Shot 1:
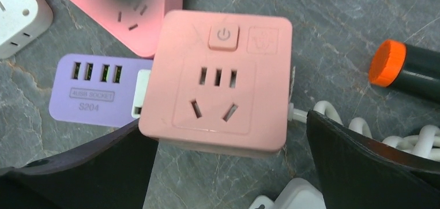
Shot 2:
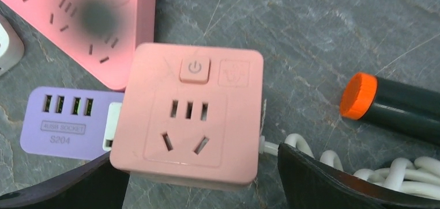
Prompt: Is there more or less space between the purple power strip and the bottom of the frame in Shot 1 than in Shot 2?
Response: More.

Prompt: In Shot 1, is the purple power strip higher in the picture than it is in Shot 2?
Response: Yes.

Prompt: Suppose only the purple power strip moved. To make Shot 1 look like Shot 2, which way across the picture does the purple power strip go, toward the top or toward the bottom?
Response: Toward the bottom.

